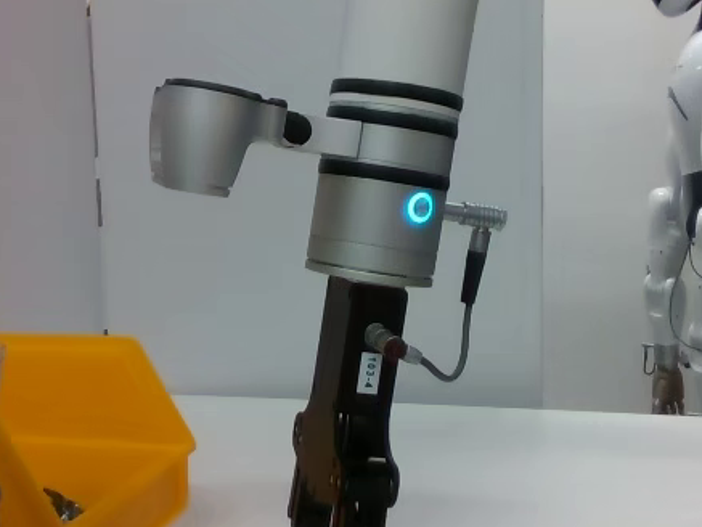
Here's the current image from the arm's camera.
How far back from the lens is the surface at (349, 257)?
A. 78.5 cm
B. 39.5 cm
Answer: B
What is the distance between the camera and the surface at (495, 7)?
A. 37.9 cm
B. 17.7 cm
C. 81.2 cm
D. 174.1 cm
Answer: C
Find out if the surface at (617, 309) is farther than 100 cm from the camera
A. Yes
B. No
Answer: A
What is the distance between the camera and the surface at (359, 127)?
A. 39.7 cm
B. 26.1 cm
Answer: A
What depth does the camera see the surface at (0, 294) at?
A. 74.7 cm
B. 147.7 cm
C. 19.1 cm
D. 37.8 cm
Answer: A
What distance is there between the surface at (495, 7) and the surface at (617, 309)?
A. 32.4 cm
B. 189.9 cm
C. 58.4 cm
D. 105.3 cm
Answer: B
